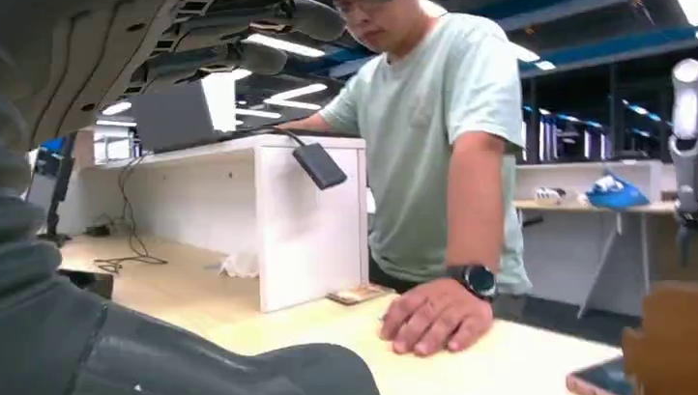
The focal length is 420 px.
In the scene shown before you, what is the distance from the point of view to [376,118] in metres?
0.891

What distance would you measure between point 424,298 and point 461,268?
82 mm

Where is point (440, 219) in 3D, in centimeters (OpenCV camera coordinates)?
(18.4, 4.5, 84.3)

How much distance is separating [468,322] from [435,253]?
40.4 centimetres

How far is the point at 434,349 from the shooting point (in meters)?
0.440

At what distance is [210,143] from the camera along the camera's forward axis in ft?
2.195

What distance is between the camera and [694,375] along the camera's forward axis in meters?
0.182

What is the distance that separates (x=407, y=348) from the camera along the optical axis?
443mm

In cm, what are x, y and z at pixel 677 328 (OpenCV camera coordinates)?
(14.3, 5.8, 18.3)

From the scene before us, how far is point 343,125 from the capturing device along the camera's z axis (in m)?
0.995

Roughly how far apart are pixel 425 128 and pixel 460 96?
116 millimetres

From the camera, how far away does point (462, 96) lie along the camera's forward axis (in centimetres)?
69.9

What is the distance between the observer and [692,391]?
18.3 cm

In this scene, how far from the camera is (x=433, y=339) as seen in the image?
1.457 ft

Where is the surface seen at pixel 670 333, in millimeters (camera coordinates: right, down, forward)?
(142, 60, 184)

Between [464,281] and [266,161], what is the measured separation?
0.992 ft
